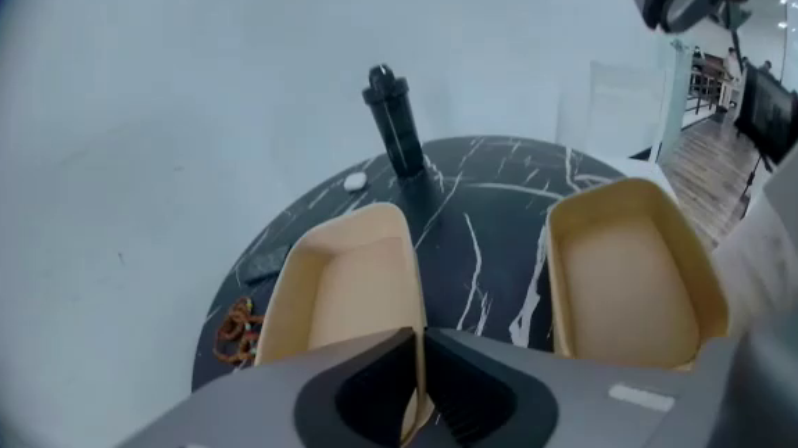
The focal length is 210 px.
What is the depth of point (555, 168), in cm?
33.4
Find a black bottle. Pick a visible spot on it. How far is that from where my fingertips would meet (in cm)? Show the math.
Where the fingertips would meet: pixel (428, 321), depth ~ 11.0 cm
Black bottle: pixel (393, 128), depth ~ 39.2 cm
Ahead = object depth - fingertip depth = 39.2 - 11.0 = 28.2 cm
Right of the fingertips ~ -5.0 cm
Down from the fingertips ~ -24.5 cm
Total distance = sqrt(ahead**2 + right**2 + down**2) = sqrt(28.2**2 + (-5.0)**2 + (-24.5)**2) = 37.7 cm
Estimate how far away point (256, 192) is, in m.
0.659
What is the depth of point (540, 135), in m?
0.907
